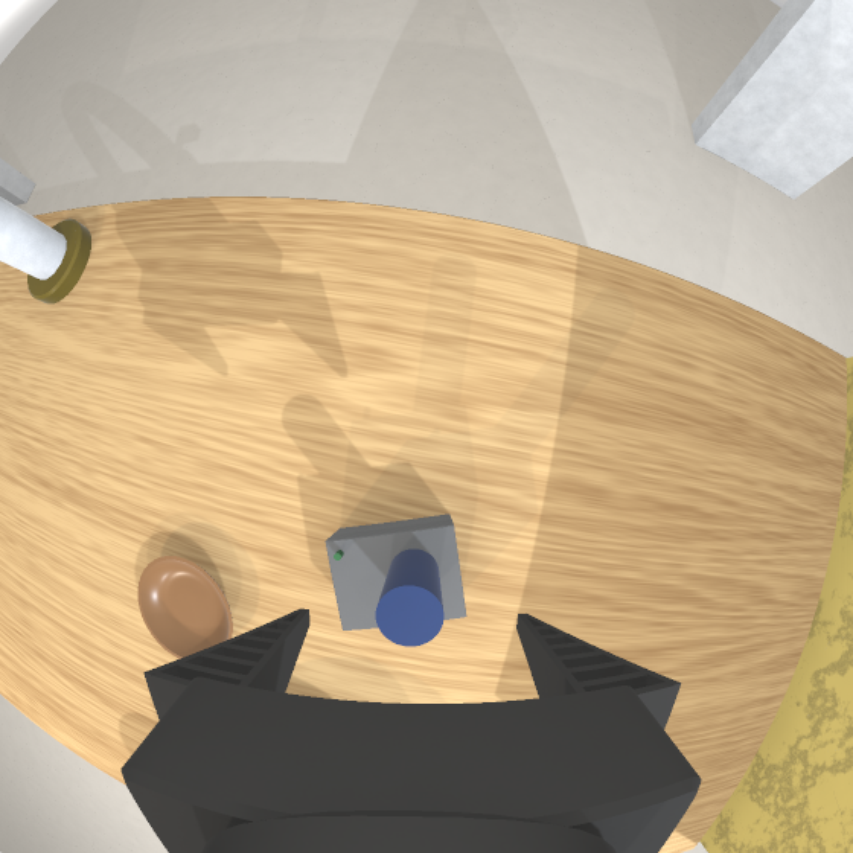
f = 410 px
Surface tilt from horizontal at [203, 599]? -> 0°
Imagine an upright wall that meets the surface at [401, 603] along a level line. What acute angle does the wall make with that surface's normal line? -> 0°
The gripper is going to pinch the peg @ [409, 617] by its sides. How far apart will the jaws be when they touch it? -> 1.1 in
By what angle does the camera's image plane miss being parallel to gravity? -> 86°
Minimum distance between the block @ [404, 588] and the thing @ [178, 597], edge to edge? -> 3.5 in
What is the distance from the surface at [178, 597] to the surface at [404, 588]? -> 8.8 in
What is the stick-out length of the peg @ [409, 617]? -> 2.7 in
